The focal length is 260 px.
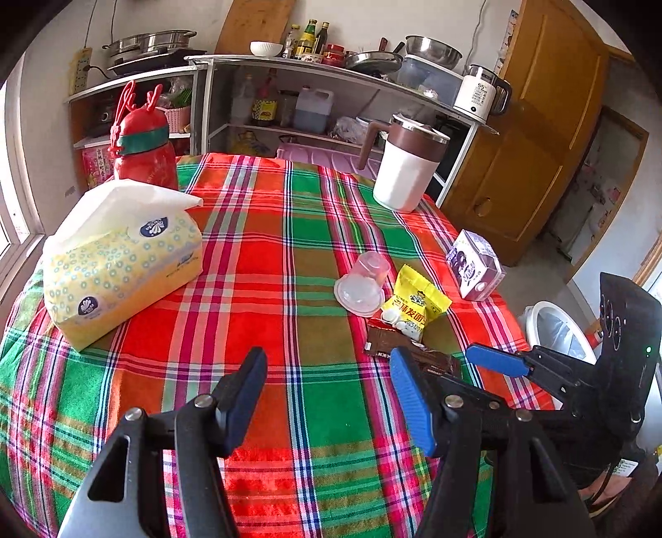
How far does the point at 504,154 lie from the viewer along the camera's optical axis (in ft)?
2.977

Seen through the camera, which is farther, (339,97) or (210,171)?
(339,97)

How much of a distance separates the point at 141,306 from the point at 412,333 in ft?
0.708

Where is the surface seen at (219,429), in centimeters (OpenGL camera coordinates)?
(-3.3, -4.4, -6.3)

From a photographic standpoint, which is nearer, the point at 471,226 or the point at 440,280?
the point at 440,280

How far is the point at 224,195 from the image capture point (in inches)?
11.52

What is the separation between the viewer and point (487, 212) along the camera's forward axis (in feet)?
3.824

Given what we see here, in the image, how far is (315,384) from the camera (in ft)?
0.538

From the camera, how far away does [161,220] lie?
0.156 m

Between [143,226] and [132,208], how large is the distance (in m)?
0.017

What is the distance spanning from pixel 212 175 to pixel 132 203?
0.201 m

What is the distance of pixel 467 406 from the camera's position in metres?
0.069

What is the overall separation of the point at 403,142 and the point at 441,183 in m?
0.845

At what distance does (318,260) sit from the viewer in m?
0.247

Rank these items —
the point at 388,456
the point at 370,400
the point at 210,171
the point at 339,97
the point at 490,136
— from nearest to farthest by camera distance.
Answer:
the point at 388,456
the point at 370,400
the point at 210,171
the point at 490,136
the point at 339,97

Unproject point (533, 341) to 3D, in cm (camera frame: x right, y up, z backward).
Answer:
(26.8, -7.3, -24.5)

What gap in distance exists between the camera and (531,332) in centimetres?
25.7

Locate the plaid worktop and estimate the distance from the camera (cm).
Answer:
[265,248], 23.8 cm
